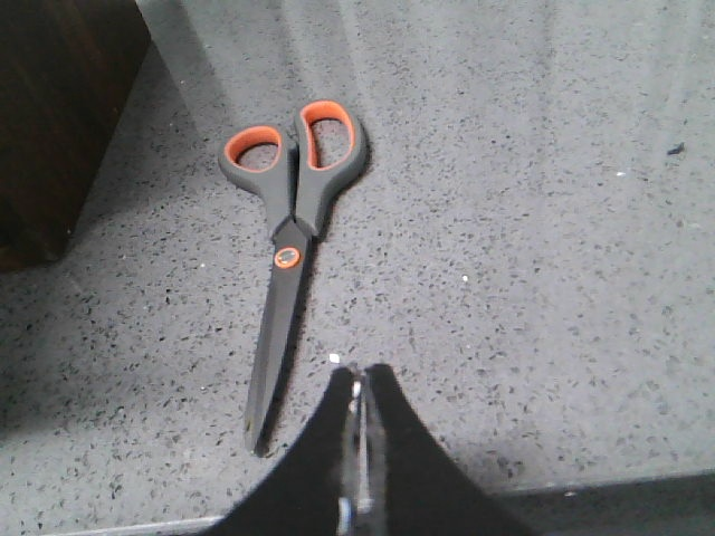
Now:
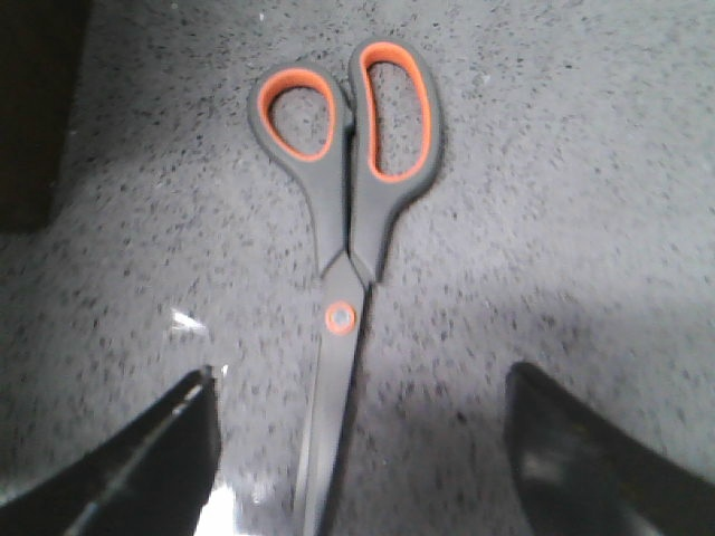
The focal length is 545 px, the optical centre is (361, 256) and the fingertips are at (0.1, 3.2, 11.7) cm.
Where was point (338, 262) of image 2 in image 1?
[285, 226]
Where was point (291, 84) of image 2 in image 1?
[251, 140]
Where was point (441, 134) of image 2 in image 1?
[367, 145]
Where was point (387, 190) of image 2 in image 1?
[322, 175]
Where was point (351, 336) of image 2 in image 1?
[297, 268]
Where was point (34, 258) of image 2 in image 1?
[47, 280]
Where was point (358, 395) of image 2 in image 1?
[306, 316]
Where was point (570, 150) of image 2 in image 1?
[470, 135]
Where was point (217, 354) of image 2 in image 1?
[187, 312]
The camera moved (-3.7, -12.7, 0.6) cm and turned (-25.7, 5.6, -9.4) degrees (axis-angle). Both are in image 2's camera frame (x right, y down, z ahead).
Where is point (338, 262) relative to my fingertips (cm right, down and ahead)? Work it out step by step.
Same point in image 1: (285, 226)
Lens distortion: small
Corrected for the turn = (285, 226) rotated by (25.7, -5.6, 9.4) degrees = (243, -67)
Parallax in y = -67 − 262 = -329 px
Pixels from centre = -67 − 256 = -323 px
Depth = (focal length × move down − pixels from centre × move ahead) / parallax = (545 × (-12.7) − (-323) × 0.6) / (-329) = (-6921.5 − (-193.8)) / (-329) = -6727.7 / (-329) = 20.4 cm
Right of the camera = (x − centre x) × depth / focal length = (338 − 361) × 20.4 / 545 = -0.9 cm
Down from the camera = (y − centre y) × depth / focal length = (262 − 256) × 20.4 / 545 = 0.2 cm
From the fingertips = (right, down, depth) − fingertips = (-0.9, 0.2, 20.4) − (0.1, 3.2, 11.7) = (-1.0, -3.0, 8.7) cm
Between the fingers? no
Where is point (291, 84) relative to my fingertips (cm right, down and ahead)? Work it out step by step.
Same point in image 1: (251, 140)
Lens distortion: small
Corrected for the turn = (251, 140) rotated by (25.7, -5.6, 9.4) degrees = (209, -202)
Parallax in y = -202 − 84 = -286 px
Pixels from centre = -202 − 256 = -458 px
Depth = (focal length × move down − pixels from centre × move ahead) / parallax = (545 × (-12.7) − (-458) × 0.6) / (-286) = (-6921.5 − (-274.8)) / (-286) = -6646.7 / (-286) = 23.2 cm
Right of the camera = (x − centre x) × depth / focal length = (291 − 361) × 23.2 / 545 = -3.0 cm
Down from the camera = (y − centre y) × depth / focal length = (84 − 256) × 23.2 / 545 = -7.3 cm
From the fingertips = (right, down, depth) − fingertips = (-3.0, -7.3, 23.2) − (0.1, 3.2, 11.7) = (-3.1, -10.5, 11.5) cm
Between the fingers? no
